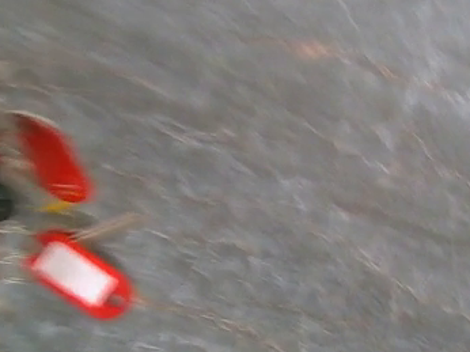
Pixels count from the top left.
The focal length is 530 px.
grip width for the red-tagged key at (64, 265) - 0.024 m
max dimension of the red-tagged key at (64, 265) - 0.047 m
